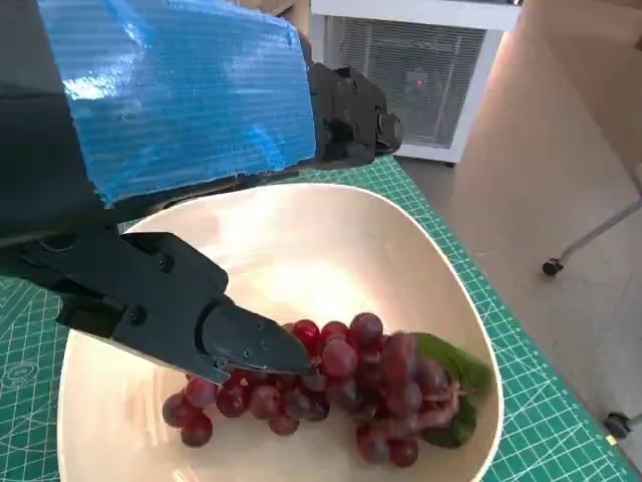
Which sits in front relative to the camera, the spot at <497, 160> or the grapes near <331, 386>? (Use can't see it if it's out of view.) The grapes near <331, 386>
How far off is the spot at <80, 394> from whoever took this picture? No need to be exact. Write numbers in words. Twenty centimetres
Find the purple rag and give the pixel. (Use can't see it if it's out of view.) can't see it
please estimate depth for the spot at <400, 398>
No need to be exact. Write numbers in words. Twenty centimetres
